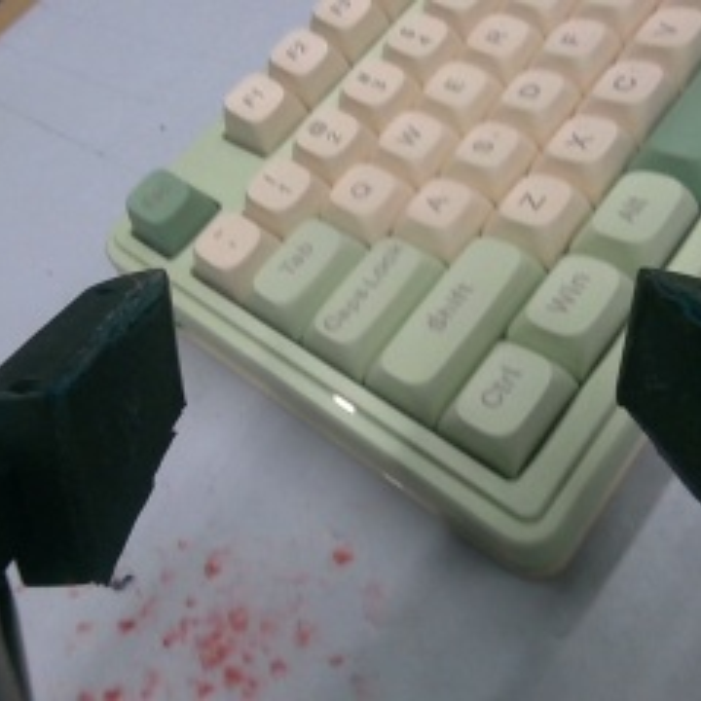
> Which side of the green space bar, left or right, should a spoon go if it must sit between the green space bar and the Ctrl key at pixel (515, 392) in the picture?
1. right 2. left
2
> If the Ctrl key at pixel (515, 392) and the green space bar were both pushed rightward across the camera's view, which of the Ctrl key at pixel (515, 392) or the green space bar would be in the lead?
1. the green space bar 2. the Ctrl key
1
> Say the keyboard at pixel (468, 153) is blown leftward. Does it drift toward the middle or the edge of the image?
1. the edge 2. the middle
2
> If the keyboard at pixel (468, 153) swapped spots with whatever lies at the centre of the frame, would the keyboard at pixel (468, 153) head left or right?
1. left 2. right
1
